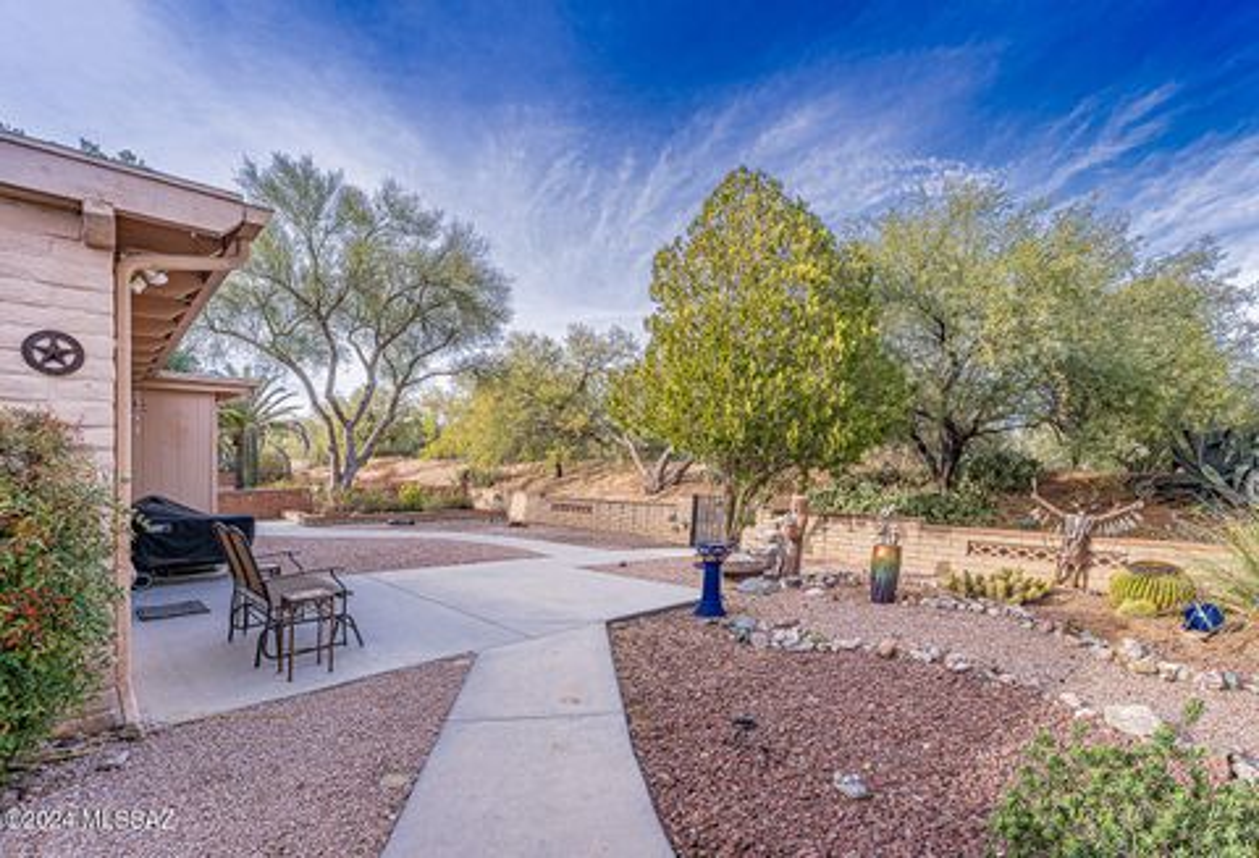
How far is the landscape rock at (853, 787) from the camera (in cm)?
261.7
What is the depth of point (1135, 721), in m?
3.418
